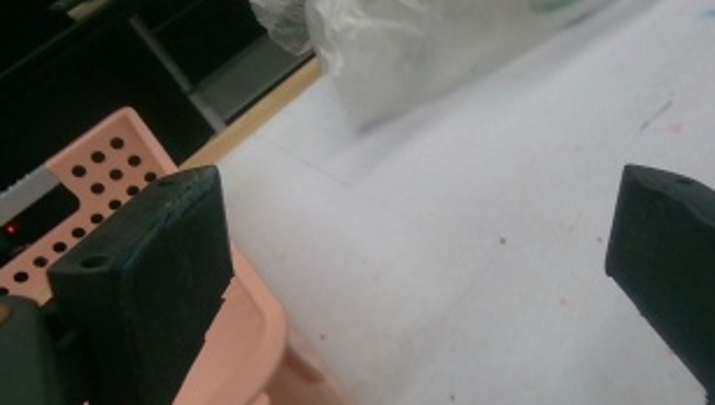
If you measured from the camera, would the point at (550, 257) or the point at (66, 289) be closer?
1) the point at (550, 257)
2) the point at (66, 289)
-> 2) the point at (66, 289)
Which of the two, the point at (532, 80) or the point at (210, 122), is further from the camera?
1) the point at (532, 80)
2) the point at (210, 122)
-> 2) the point at (210, 122)
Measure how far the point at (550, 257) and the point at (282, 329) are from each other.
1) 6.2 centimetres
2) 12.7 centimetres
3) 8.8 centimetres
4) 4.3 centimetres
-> 2) 12.7 centimetres
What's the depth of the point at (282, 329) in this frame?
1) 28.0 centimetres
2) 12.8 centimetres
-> 2) 12.8 centimetres
